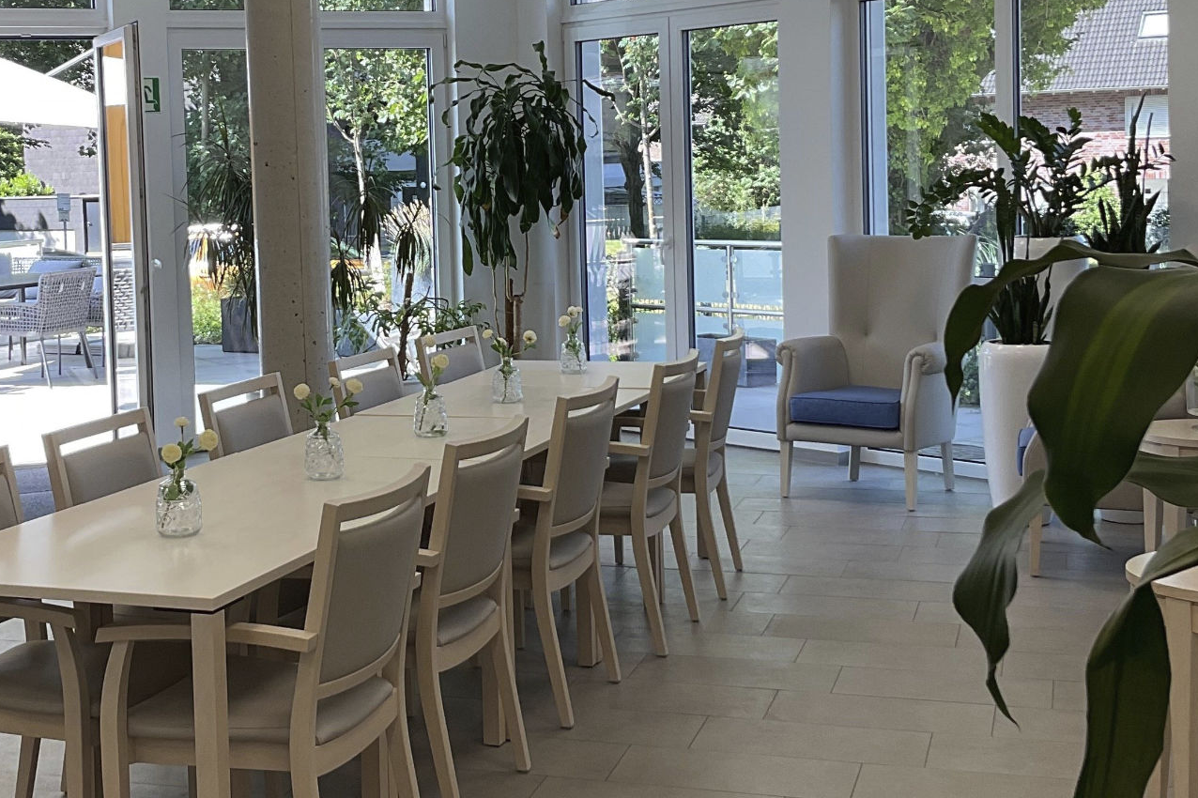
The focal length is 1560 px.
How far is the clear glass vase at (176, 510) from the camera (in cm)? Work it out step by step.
Edge pixels: (179, 477), (179, 538)
Real span ≈ 13.9 cm
Span in the image = 538 - 477 = 61 px
Distance from the camera = focal length · real span / span in the image = 1560 · 13.9 / 61 = 355.5 cm
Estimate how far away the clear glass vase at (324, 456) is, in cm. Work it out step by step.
Edge pixels: (327, 424), (327, 481)
Real span ≈ 15.2 cm
Span in the image = 481 - 424 = 57 px
Distance from the camera = focal length · real span / span in the image = 1560 · 15.2 / 57 = 416.0 cm
